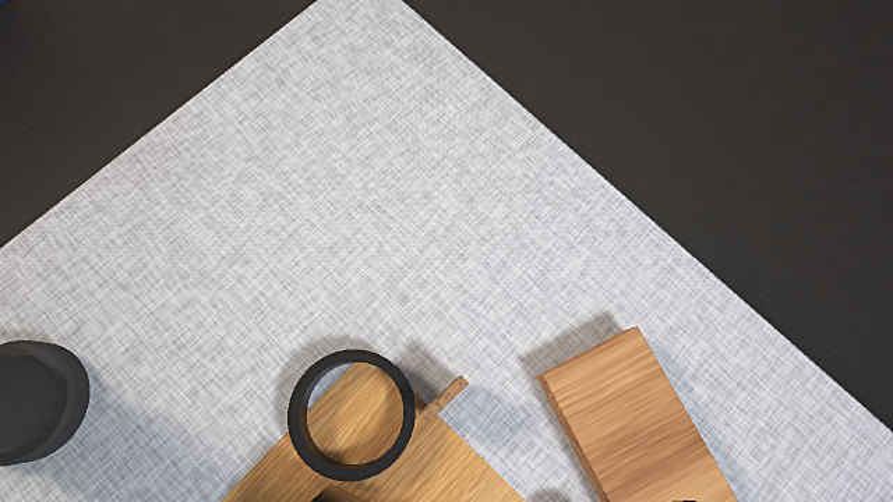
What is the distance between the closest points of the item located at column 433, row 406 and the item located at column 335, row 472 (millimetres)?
4 millimeters
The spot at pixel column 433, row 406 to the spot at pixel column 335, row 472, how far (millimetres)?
89 millimeters
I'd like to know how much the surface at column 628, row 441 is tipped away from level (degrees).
0°
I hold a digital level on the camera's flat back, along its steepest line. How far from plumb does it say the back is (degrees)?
75°
